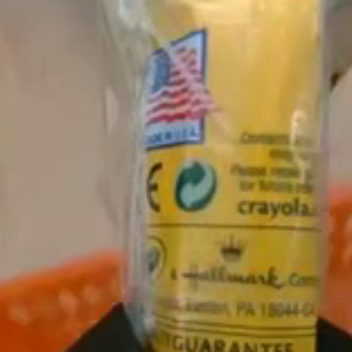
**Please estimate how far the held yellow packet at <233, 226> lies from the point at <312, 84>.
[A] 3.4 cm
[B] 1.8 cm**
[B] 1.8 cm

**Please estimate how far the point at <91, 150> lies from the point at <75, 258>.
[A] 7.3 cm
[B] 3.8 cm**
[B] 3.8 cm

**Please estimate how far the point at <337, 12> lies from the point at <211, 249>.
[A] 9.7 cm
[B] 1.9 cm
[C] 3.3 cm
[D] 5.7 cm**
[C] 3.3 cm

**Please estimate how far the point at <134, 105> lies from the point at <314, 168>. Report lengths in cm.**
2.3 cm

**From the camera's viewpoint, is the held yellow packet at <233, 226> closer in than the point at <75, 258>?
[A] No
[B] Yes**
[B] Yes

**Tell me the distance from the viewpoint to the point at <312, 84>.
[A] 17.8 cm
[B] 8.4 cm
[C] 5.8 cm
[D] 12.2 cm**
[B] 8.4 cm

